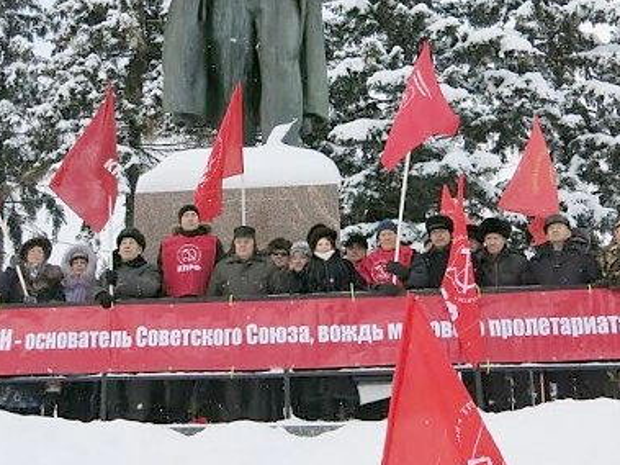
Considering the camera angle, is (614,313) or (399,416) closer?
(399,416)

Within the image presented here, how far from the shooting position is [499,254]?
7.45m

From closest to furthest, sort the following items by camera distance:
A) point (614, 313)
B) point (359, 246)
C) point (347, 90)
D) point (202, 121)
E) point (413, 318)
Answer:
point (413, 318) < point (614, 313) < point (359, 246) < point (202, 121) < point (347, 90)

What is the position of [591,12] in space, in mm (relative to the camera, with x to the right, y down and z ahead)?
(5470, -4285, 19961)

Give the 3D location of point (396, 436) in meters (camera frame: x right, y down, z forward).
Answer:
(0.33, 0.78, 4.00)

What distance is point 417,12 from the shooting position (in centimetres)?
1898

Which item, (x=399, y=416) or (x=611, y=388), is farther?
(x=611, y=388)

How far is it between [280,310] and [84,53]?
1504 centimetres

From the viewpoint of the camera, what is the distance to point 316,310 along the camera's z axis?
661 cm

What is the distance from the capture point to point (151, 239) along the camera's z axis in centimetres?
859

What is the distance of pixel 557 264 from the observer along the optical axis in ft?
23.7

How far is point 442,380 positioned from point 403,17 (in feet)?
52.0

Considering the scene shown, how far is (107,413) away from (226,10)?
4.18 m

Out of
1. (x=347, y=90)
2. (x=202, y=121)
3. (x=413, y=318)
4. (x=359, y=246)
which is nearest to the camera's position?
(x=413, y=318)

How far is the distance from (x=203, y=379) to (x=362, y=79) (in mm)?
12809

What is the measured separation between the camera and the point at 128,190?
19268mm

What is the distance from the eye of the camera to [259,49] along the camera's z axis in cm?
933

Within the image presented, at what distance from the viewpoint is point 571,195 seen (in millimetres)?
18785

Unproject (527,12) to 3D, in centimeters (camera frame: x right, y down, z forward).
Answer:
(420, -425, 1975)

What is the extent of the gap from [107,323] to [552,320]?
2.87 meters

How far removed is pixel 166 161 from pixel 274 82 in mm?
1213

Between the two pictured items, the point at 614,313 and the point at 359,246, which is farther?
the point at 359,246

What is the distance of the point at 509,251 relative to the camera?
24.6ft
